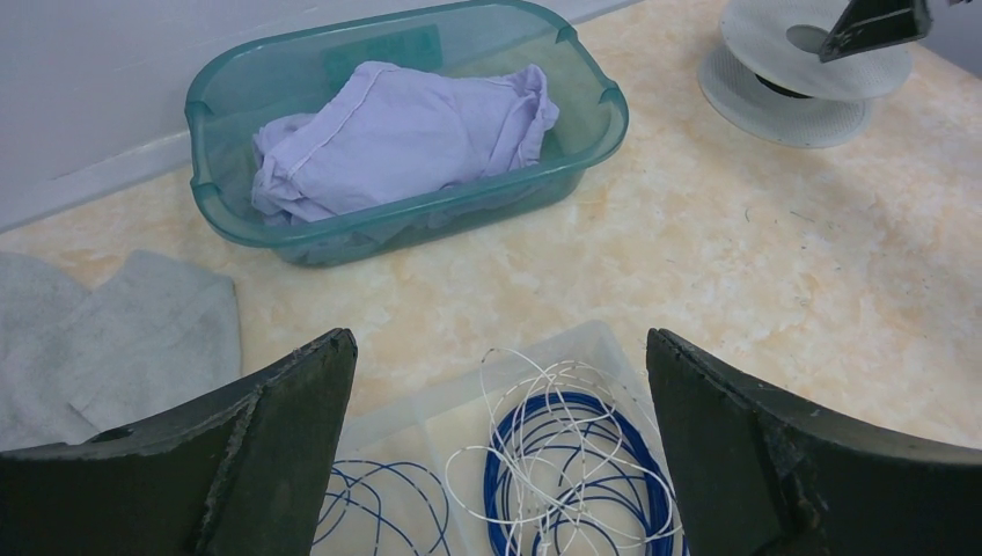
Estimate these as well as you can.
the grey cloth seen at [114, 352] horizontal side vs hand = left
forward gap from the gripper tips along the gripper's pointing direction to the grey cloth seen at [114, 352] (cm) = 11.8
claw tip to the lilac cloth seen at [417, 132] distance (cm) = 30.5
